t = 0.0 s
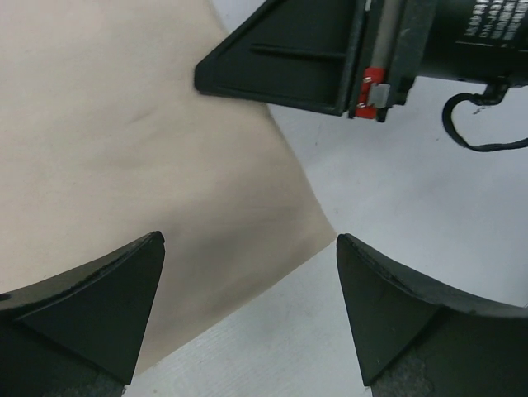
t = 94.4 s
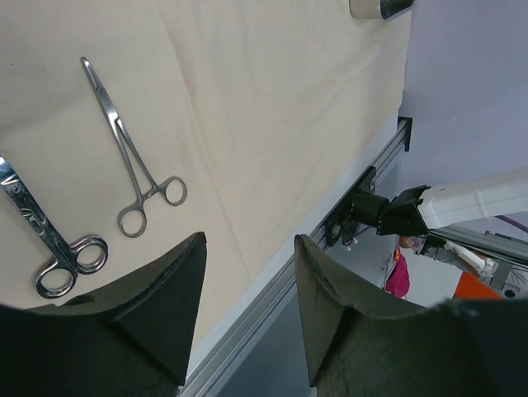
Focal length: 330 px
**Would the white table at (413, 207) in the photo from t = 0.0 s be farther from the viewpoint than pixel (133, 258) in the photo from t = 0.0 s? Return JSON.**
{"value": true}

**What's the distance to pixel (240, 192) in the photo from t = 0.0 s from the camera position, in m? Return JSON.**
{"value_m": 0.277}

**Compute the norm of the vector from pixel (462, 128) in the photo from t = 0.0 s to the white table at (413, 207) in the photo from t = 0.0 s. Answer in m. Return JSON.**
{"value_m": 0.120}

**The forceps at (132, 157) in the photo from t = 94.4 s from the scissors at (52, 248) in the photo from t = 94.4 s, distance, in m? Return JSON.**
{"value_m": 0.086}

